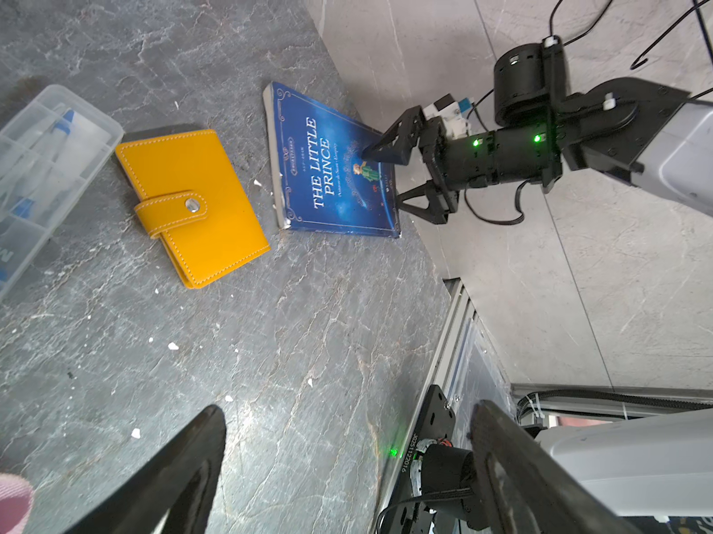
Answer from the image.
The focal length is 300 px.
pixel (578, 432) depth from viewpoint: 27.7 cm
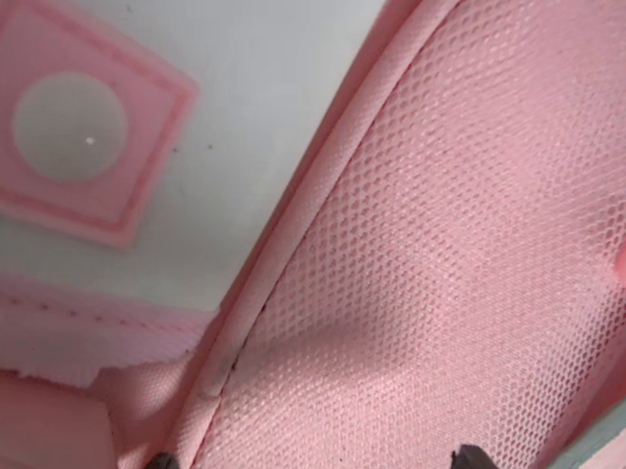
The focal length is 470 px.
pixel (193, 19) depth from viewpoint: 6.9 cm
